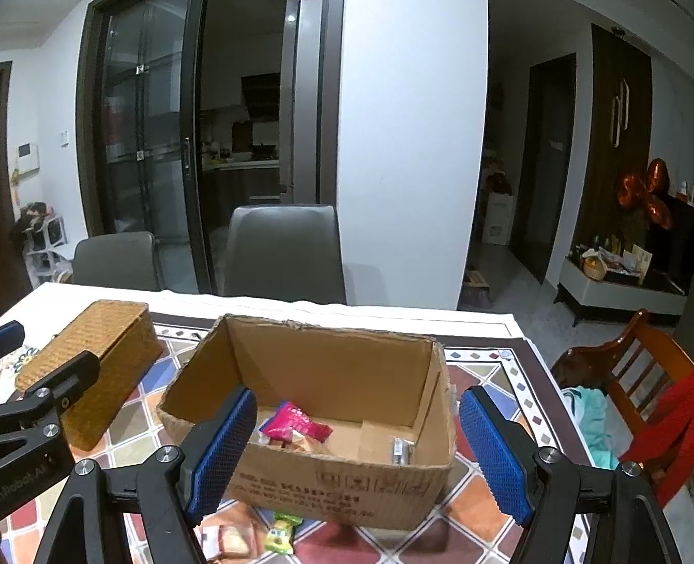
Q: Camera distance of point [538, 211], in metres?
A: 2.622 m, roughly.
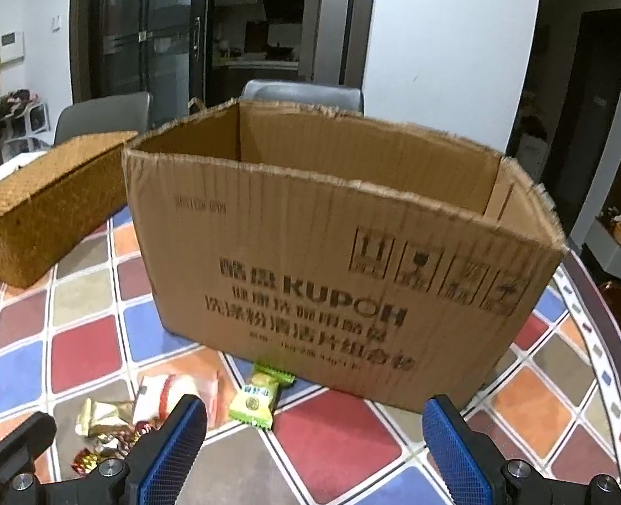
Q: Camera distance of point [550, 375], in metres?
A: 0.239 m, roughly.
